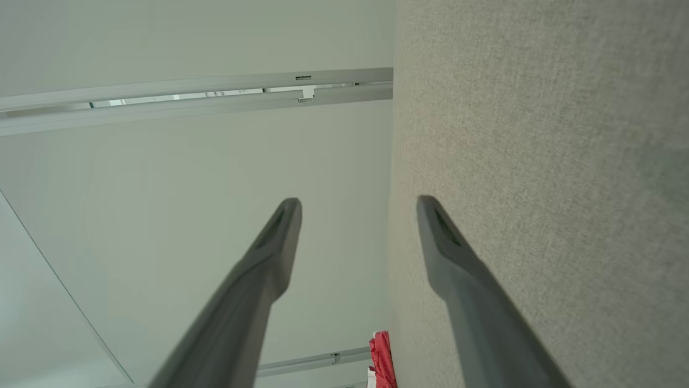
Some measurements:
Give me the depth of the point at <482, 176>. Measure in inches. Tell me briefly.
About 7.9 in from the camera.
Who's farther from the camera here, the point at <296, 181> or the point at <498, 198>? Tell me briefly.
That would be the point at <296, 181>.
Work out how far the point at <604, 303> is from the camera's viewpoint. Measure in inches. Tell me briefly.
It's roughly 5.0 in from the lens.
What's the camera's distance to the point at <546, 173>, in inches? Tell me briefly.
Maybe 5.8 in.
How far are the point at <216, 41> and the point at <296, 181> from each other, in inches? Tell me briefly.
Roughly 14.9 in.
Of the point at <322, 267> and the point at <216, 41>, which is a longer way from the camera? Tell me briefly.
It would be the point at <322, 267>.
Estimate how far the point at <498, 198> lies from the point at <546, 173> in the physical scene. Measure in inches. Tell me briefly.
About 1.6 in apart.
